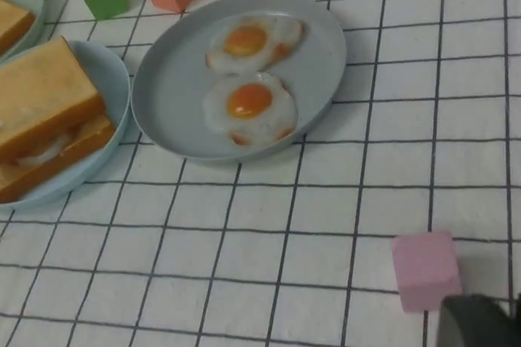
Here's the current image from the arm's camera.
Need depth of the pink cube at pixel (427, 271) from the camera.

~392mm

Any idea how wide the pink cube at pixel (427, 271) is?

~35mm

